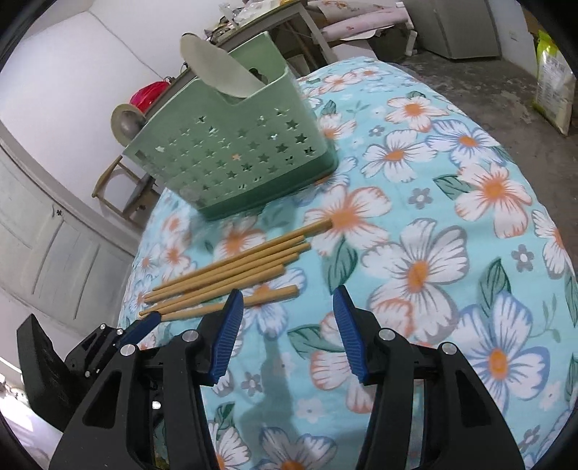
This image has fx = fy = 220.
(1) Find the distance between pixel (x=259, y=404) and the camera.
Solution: 11.8 centimeters
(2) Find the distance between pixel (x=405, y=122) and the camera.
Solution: 17.0 centimeters
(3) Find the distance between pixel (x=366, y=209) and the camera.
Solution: 15.6 centimeters
